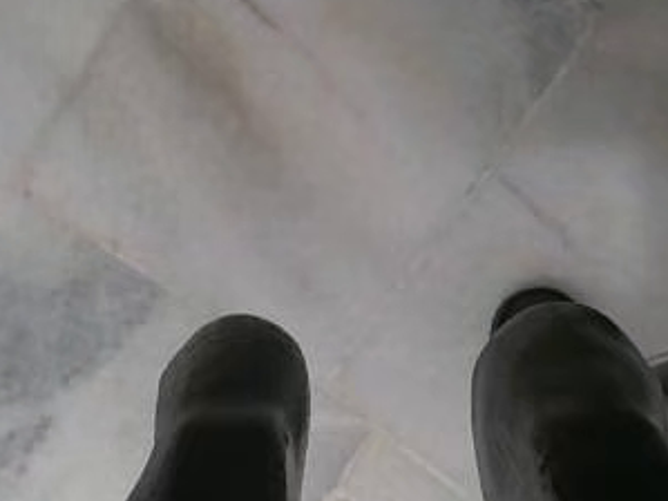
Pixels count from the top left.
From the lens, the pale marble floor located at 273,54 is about 63.1 cm away.
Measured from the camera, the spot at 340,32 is 62.4 cm away.
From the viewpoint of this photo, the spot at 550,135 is 60.1 cm away.
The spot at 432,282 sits 61.1 cm from the camera.
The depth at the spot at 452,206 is 61.0 cm.
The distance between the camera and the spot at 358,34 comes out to 62.1 cm.
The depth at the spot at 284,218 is 62.8 cm.
